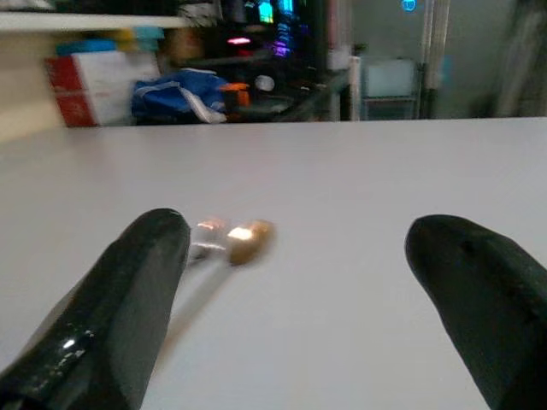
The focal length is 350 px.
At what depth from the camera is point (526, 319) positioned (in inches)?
2.40

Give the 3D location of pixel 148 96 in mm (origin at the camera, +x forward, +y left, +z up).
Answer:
(946, 338, 285)

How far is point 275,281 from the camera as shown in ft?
0.919

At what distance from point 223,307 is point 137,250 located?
0.659 feet

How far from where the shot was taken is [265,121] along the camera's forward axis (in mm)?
875

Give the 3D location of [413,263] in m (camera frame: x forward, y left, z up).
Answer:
(0.103, -0.042, -0.018)

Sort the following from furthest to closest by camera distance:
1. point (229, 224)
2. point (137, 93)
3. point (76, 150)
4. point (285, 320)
point (137, 93), point (76, 150), point (229, 224), point (285, 320)

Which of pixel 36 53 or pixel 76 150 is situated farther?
pixel 36 53

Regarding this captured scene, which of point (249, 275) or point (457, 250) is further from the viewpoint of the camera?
point (249, 275)

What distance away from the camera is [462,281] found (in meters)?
0.079

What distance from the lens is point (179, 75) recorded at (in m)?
0.937

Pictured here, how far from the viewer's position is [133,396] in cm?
6.9

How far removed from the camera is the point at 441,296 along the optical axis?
0.090 m

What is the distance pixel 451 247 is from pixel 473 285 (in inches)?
0.42

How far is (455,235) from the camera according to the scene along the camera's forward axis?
3.26 inches

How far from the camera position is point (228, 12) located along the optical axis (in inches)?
49.82

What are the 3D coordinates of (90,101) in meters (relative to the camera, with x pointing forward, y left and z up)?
(1.001, 0.525, 0.289)

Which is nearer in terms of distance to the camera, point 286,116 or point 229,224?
point 229,224

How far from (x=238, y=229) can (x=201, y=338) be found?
116 mm

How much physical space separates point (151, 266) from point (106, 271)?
1.0 centimetres

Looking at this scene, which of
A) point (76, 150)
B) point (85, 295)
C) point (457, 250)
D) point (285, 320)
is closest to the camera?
point (85, 295)

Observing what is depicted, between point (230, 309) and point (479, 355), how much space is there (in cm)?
20.3

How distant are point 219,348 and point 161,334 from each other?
156mm
